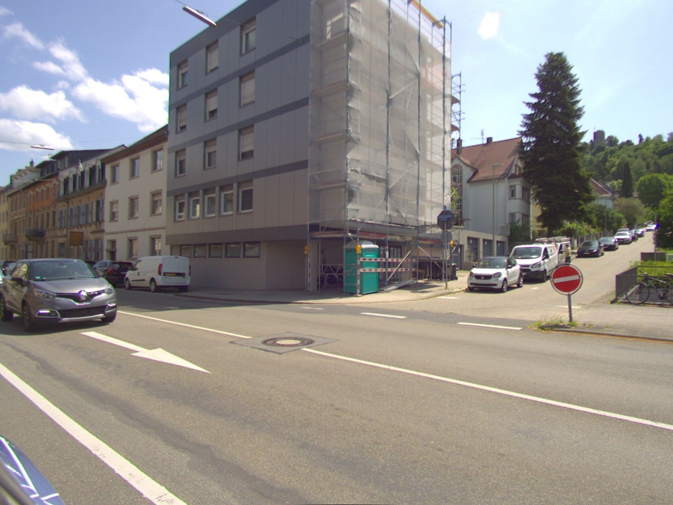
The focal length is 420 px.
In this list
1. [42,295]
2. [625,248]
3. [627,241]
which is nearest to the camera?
[42,295]

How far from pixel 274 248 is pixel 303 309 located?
8691mm

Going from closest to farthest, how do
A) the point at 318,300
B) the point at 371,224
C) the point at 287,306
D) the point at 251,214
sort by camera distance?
the point at 287,306
the point at 318,300
the point at 371,224
the point at 251,214

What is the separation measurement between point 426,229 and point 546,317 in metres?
12.4

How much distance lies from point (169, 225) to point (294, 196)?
39.2 ft

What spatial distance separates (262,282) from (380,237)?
6.67m

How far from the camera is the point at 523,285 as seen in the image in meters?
20.4

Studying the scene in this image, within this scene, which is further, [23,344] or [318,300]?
[318,300]

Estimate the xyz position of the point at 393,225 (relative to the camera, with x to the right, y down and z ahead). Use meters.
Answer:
(2.60, -1.21, 19.02)

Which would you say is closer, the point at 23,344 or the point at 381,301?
the point at 23,344

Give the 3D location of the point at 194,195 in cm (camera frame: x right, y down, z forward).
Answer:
(-854, -333, 2551)

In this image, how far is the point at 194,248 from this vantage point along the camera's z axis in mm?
26159

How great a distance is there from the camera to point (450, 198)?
75.8ft

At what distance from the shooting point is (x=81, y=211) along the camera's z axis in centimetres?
4087

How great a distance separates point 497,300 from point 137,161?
28416 mm

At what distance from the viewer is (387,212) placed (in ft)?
66.5

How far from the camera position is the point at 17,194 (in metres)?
60.1

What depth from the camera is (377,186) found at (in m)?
18.1

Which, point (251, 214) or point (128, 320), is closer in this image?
point (128, 320)

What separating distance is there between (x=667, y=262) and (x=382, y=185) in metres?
15.5

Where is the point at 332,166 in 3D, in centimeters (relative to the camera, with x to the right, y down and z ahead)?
(-15, -341, 1722)

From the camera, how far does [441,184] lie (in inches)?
889

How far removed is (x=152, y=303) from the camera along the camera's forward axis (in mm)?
15615
